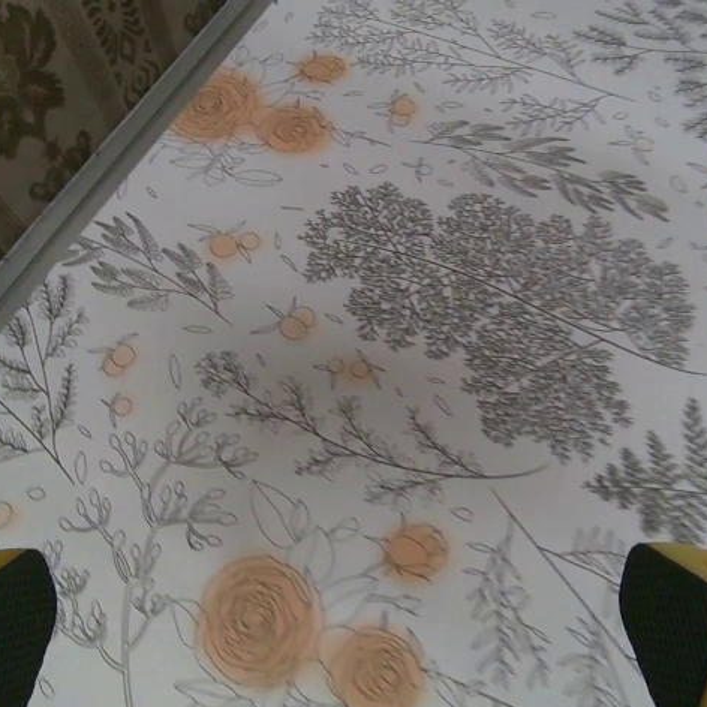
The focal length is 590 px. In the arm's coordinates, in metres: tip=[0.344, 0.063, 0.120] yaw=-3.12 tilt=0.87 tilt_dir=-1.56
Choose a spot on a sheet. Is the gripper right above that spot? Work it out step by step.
Sheet: at (424, 330)
Where the gripper would land: (332, 598)
Error right in the image ≈ 0.037 m
Error up in the image ≈ 0.095 m
Image right, in the arm's axes = (cos(yaw), sin(yaw)) = (cos(-3.12), sin(-3.12)) = (-1.000, -0.022)
Image up, in the arm's axes = (-sin(yaw), cos(yaw)) = (0.022, -1.000)
Move = error right × image right + error up × image up = 0.037 × (-1.000, -0.022) + 0.095 × (0.022, -1.000) = (-0.035, -0.096) m
Target = tip + move = (0.344, 0.063) + (-0.035, -0.096) = (0.309, -0.033) m
Distance to move = √((-0.035)² + (-0.096)²) = 0.102 m
Lined up (within 0.02 m)? 0.102 ≥ 0.02, so no
